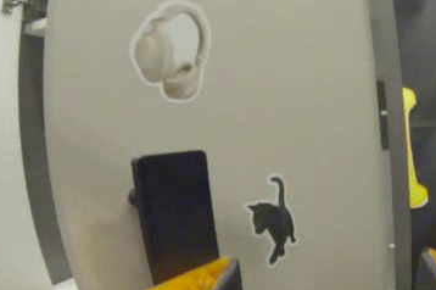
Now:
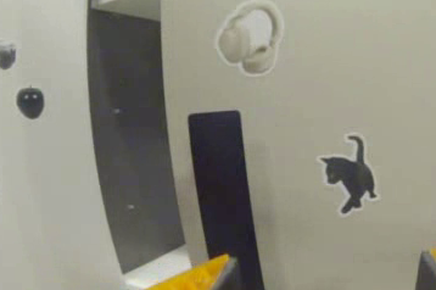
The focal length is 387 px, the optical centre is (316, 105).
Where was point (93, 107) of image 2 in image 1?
[21, 129]
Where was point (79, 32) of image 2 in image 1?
[12, 57]
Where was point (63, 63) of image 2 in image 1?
out of view
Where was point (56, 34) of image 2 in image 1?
out of view
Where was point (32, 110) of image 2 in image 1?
out of view
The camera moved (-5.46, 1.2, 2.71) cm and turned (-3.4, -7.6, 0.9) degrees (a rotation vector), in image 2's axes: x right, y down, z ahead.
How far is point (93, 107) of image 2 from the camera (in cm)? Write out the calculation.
In image 1: (21, 129)
Lens distortion: too large to triangulate
Depth by eye ≈ 42.3 cm
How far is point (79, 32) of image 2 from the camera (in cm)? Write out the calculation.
In image 1: (12, 57)
Lens distortion: too large to triangulate
Depth by eye ≈ 40.8 cm
